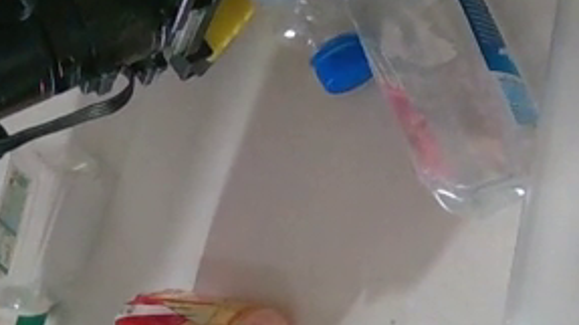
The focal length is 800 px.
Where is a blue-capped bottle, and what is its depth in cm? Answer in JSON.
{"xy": [450, 77], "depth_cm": 34.8}
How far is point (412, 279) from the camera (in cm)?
40.7
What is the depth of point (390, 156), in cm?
41.9
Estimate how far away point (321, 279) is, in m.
0.442
